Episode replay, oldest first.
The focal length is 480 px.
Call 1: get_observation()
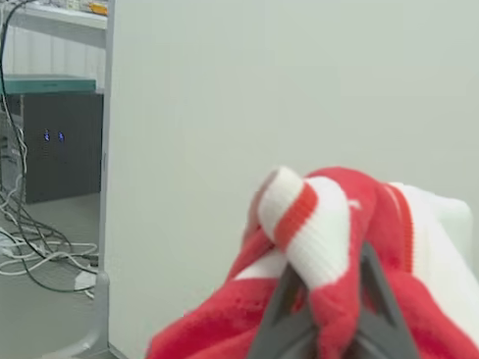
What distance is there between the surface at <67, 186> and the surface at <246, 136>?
The Euclidean distance from the surface at <67, 186> to the surface at <246, 136> measures 1.680 metres.
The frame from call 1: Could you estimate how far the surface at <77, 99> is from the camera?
The z-distance from the camera to the surface at <77, 99> is 2.237 metres.
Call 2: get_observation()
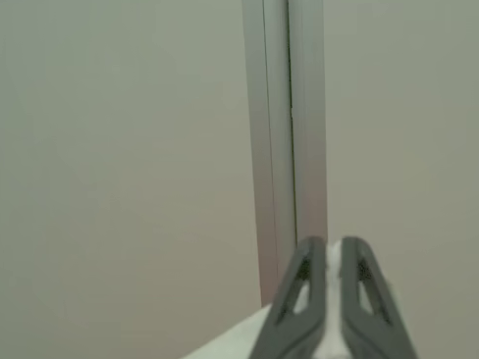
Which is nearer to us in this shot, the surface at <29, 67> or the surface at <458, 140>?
Of the surface at <29, 67> and the surface at <458, 140>, nearest the camera position is the surface at <458, 140>.
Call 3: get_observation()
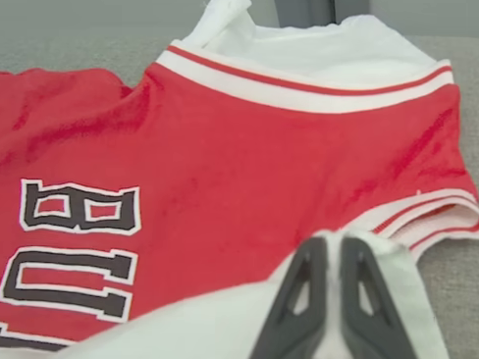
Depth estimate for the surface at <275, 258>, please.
The camera sees the surface at <275, 258> at a depth of 0.183 metres.
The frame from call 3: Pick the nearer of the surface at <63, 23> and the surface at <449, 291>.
Between the surface at <63, 23> and the surface at <449, 291>, the one that comes first in depth is the surface at <449, 291>.
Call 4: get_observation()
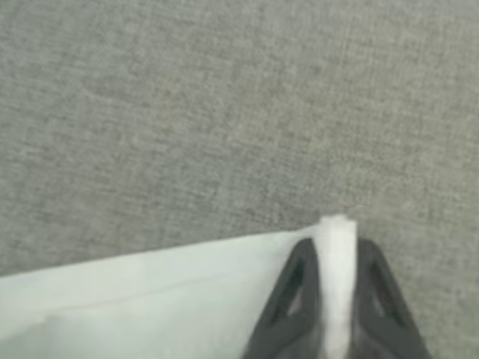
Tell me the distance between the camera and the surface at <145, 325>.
The surface at <145, 325> has a depth from the camera of 0.094 metres.
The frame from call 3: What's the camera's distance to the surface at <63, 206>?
The estimated depth of the surface at <63, 206> from the camera is 0.229 metres.
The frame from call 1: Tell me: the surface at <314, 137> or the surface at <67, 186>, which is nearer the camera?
Between the surface at <314, 137> and the surface at <67, 186>, the lens is nearest to the surface at <314, 137>.
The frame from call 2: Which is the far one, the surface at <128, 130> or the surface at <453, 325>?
Checking the surface at <128, 130> against the surface at <453, 325>, the farther from the camera turns out to be the surface at <128, 130>.
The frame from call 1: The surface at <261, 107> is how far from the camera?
The camera is separated from the surface at <261, 107> by 0.758 metres.
